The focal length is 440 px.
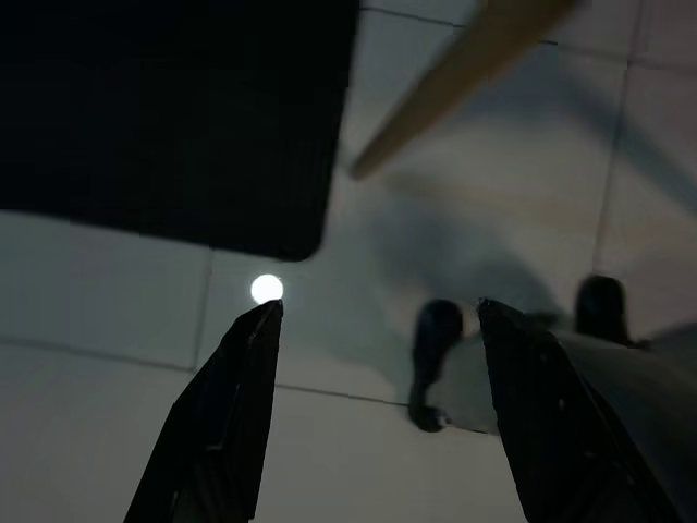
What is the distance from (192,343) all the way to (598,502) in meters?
0.60

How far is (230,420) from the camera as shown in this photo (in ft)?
0.24

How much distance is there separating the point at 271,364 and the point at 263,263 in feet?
1.69

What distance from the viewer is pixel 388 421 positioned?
625 millimetres

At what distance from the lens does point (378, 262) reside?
61.8cm

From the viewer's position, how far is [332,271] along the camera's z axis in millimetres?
614

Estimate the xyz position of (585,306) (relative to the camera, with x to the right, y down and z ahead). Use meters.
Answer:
(0.364, 0.065, 0.642)

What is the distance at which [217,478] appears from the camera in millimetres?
69

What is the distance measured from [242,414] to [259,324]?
0.071ft

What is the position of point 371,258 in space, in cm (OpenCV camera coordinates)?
(3.9, -0.7, 61.7)

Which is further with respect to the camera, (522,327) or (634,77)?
(634,77)

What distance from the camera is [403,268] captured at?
621 millimetres

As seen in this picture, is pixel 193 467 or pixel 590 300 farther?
pixel 590 300

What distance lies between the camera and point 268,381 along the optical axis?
0.10 metres

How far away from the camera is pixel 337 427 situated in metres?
0.62

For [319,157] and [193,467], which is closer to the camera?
[193,467]

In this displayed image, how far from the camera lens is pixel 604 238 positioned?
647 mm

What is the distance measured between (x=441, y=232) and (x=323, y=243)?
17.1 cm

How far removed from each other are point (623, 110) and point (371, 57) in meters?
0.40

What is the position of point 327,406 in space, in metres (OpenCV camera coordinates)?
(-0.024, 0.206, 0.617)

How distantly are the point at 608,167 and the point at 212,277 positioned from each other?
0.61 meters
